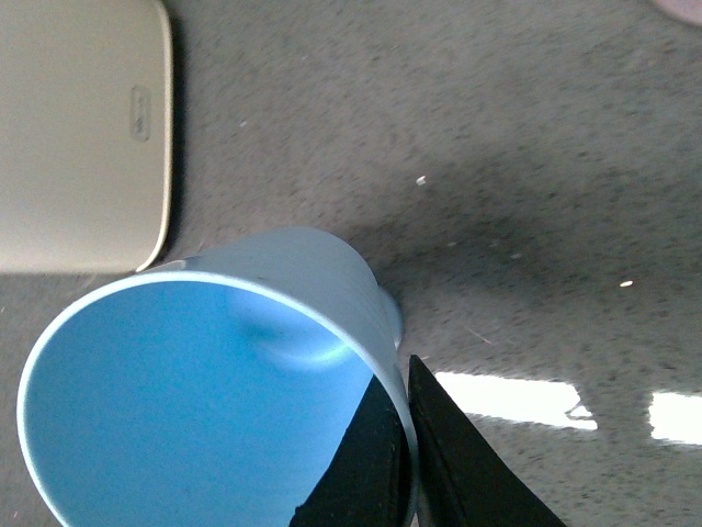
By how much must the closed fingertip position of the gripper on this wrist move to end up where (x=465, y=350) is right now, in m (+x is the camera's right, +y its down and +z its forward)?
(0.059, 0.025, 0.155)

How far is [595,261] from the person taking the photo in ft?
0.74

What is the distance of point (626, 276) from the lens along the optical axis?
218mm

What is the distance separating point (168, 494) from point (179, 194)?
29.6cm

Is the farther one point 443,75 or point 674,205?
point 443,75

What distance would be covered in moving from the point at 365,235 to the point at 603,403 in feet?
0.54

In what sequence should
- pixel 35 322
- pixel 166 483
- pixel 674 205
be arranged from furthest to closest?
pixel 35 322 → pixel 674 205 → pixel 166 483

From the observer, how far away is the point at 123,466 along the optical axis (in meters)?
0.11

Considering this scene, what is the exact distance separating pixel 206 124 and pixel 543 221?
0.870 ft

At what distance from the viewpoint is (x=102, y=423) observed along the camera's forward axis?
0.352 feet

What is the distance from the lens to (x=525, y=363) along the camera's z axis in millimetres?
240

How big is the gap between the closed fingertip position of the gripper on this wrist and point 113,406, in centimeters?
7.1

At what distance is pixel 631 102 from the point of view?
21.7 cm

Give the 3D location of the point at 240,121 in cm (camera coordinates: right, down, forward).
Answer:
(-8.5, -11.3, 33.4)

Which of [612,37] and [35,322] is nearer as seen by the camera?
[612,37]

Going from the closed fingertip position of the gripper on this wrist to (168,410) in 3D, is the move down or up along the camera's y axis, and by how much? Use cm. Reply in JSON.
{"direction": "down", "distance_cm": 2.0}

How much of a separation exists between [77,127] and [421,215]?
0.23 metres

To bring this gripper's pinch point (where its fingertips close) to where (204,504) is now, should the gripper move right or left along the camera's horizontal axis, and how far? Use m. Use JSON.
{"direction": "left", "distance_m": 0.048}

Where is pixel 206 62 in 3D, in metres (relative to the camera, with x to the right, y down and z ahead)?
(-0.117, -0.167, 0.351)

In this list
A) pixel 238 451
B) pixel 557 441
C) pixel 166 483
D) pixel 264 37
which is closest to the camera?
pixel 166 483

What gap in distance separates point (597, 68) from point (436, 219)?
0.372 ft

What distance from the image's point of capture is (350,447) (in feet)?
0.23

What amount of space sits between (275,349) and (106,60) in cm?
25.8

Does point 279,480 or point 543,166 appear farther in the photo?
point 543,166

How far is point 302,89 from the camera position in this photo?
309 mm

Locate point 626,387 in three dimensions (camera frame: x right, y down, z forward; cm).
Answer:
(13.9, 6.0, 21.8)

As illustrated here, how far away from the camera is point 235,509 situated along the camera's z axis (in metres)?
0.12
